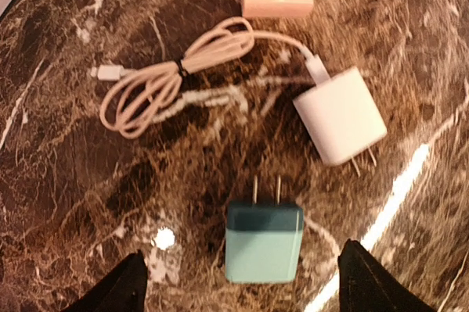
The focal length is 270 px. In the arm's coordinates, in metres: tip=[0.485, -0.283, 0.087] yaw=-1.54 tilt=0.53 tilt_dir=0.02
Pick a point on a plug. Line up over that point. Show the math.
Plug: at (263, 231)
Going straight down, the gripper lands at: (232, 237)
Gap right in the picture: about 0.016 m
Gap up in the picture: about 0.003 m
Picture right, in the arm's axes = (cos(yaw), sin(yaw)) = (cos(-1.54), sin(-1.54)) = (0.031, -1.000)
Picture up, in the arm's axes = (-sin(yaw), cos(yaw)) = (1.000, 0.031)
Move = gap right * picture right + gap up * picture up = 0.016 * (0.031, -1.000) + 0.003 * (1.000, 0.031) = (0.003, -0.016) m
Target = tip + move = (0.485, -0.283) + (0.003, -0.016) = (0.488, -0.299) m
Length of the move = sqrt(0.003^2 + (-0.016)^2) = 0.016 m
Lined up before the move (within 0.02 m)? 0.016 < 0.02, so yes
